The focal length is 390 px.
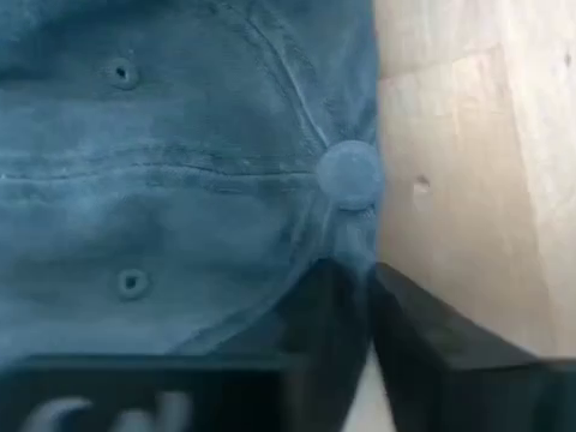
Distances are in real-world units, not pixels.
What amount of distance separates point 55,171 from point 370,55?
8.5cm

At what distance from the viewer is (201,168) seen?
10.0cm

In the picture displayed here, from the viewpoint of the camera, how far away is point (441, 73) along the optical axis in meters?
0.086

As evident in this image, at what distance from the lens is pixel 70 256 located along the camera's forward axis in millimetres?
109

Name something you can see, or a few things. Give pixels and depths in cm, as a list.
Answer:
- top button [352,172]: 9.2 cm

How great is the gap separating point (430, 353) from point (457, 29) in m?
0.069

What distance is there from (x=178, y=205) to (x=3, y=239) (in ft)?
0.165

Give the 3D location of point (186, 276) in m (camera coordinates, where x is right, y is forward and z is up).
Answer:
(-0.027, 0.106, -0.016)

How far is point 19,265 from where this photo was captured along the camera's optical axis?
11.2 cm

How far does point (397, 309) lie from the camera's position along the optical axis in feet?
0.253

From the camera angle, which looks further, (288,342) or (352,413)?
(352,413)

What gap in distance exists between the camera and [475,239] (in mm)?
87

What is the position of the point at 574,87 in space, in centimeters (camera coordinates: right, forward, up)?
(6.1, 7.8, 2.7)

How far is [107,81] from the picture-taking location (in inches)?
4.15

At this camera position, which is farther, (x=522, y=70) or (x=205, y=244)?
(x=205, y=244)

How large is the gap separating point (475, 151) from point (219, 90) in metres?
0.064

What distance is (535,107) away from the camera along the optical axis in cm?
8.1

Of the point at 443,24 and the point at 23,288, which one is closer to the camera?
the point at 443,24
